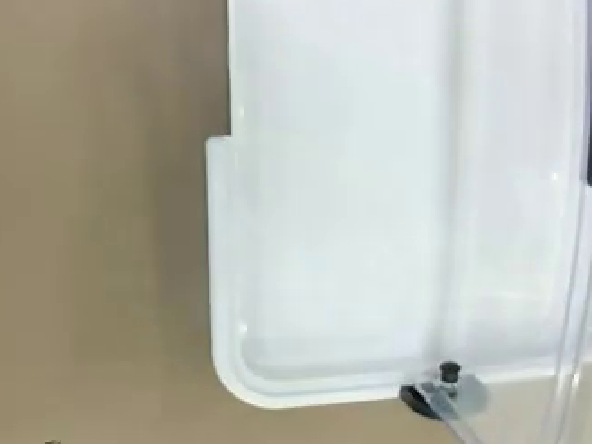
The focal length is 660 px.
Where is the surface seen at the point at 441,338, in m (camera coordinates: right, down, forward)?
(0.105, 0.081, 0.455)

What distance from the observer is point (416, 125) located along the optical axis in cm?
41.9

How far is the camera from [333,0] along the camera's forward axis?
390 mm

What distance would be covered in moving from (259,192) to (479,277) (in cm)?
16.9

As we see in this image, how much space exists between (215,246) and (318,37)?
14.3 centimetres

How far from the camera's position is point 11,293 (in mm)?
396

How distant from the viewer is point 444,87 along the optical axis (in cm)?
41.7

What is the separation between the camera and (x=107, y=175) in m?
0.391

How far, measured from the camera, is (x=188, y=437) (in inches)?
17.54

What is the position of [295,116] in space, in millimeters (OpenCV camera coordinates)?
(0, -65, 402)

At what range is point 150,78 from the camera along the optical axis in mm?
383

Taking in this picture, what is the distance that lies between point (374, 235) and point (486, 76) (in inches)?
5.17

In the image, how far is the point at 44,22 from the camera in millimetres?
361

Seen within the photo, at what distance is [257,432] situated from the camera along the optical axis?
0.455m

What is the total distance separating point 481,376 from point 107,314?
267mm

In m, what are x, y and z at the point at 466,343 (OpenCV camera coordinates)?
(0.125, 0.086, 0.461)

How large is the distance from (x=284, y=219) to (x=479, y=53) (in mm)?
171

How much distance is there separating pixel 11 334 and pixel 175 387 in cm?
11.8

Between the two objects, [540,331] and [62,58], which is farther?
[540,331]
